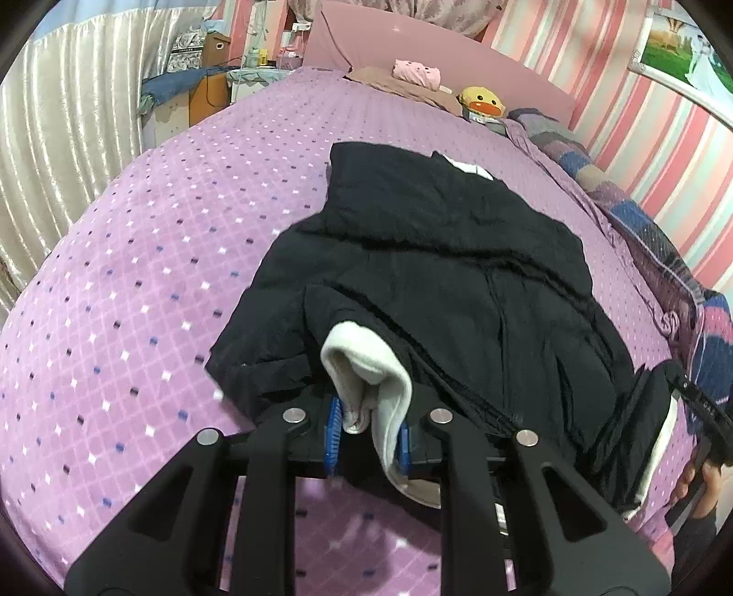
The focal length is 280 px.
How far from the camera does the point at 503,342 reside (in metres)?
0.264

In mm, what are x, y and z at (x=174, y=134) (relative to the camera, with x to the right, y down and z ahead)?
(-1144, -949, 1203)

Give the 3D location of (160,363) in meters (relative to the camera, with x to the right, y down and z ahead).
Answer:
(-0.175, 0.060, 0.190)

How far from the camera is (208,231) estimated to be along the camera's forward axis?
299 millimetres

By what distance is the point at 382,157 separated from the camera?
403 millimetres

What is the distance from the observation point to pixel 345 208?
0.320 m

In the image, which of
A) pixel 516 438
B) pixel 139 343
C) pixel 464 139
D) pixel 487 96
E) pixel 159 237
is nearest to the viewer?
pixel 516 438

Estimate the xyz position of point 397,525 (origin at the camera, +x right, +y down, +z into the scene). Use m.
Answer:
(0.024, 0.178, 0.163)

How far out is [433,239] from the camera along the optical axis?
332mm

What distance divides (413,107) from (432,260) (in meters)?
1.135

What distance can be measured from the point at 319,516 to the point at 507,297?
0.304 m

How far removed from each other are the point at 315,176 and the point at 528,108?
188.6 cm

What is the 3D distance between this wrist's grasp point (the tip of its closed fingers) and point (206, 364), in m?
0.144

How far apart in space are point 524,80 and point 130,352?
2.334 m

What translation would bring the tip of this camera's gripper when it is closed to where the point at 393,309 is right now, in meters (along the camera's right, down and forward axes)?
(0.025, -0.020, 0.131)

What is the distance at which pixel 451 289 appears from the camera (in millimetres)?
301

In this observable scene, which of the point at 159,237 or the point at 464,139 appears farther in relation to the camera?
the point at 464,139

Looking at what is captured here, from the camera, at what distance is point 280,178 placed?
412mm

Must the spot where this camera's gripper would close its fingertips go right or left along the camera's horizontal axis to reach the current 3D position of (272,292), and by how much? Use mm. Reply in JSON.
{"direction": "left", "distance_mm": 77}

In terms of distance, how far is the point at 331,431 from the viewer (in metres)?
0.077

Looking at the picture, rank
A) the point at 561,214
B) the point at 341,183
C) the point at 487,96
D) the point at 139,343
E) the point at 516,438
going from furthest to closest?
1. the point at 487,96
2. the point at 561,214
3. the point at 341,183
4. the point at 139,343
5. the point at 516,438

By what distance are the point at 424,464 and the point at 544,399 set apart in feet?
0.785

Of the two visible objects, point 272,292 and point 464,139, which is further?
point 464,139

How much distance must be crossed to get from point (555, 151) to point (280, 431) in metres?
1.706

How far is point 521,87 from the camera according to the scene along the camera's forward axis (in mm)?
1363

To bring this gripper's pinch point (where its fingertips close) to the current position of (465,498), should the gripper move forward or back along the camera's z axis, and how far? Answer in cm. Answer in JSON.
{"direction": "back", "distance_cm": 8.2}

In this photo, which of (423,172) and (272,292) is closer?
(272,292)
